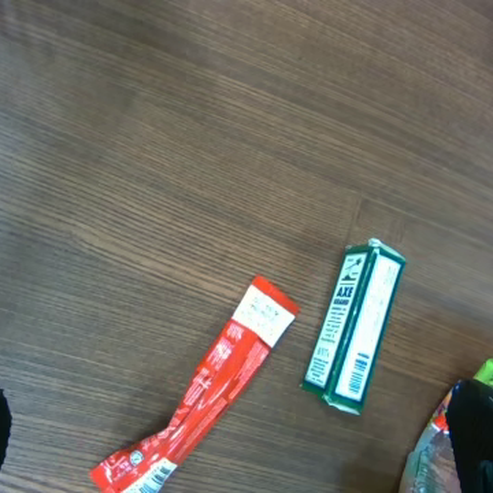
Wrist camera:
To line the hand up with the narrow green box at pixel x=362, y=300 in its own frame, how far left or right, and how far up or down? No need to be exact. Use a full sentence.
To center the narrow green box at pixel x=362, y=300 on the tool axis, the gripper moves 8 centimetres to the right and 7 centimetres down.
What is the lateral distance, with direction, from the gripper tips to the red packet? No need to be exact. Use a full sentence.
Measured sideways from the fingers, the position of the red packet is 5 centimetres to the left.
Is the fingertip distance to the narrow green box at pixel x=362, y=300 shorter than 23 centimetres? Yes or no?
yes
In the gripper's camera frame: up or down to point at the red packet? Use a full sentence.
In the camera picture, the jaws need to travel toward the red packet by going down.
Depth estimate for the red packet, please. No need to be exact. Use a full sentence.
The camera sees the red packet at a depth of 24 centimetres.
